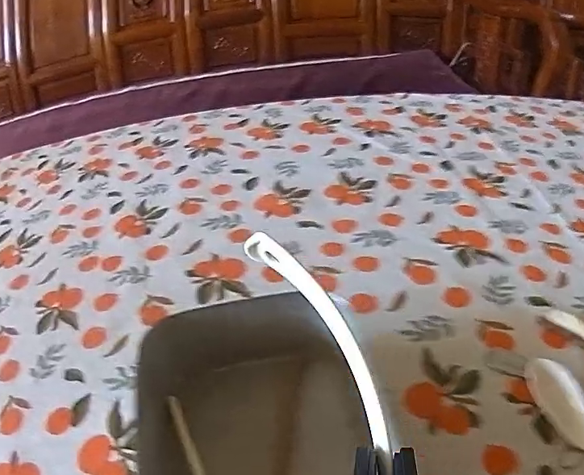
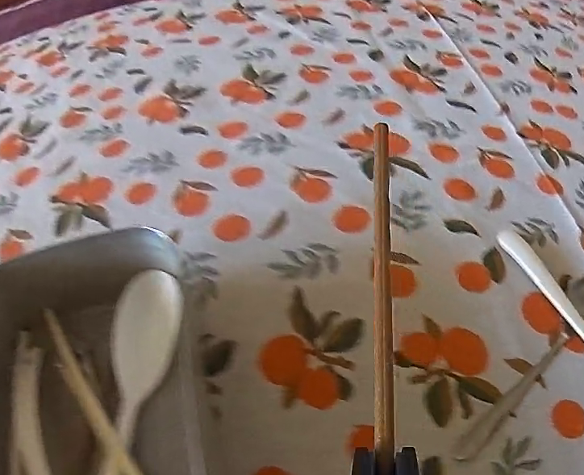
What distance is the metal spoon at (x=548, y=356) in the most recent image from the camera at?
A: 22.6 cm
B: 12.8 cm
A
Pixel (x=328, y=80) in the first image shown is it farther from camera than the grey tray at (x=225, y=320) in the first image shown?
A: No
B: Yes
B
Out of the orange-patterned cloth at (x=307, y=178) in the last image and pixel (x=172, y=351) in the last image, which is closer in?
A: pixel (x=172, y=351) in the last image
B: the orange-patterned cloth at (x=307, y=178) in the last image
A
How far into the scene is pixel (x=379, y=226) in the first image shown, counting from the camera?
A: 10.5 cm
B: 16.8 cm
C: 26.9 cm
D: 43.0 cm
D
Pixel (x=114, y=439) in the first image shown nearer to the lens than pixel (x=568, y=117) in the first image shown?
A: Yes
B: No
A
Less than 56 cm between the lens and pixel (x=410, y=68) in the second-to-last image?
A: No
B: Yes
A
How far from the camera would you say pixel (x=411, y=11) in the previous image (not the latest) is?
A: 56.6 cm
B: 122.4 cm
B
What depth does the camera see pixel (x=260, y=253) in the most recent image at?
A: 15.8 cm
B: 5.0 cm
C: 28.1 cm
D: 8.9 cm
C
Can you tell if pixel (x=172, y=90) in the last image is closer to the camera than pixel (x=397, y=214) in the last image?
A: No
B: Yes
A
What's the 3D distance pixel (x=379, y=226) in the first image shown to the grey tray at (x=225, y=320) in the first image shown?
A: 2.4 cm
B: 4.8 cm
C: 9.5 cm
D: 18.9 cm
D
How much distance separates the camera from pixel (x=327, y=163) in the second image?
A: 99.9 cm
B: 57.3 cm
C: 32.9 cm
C
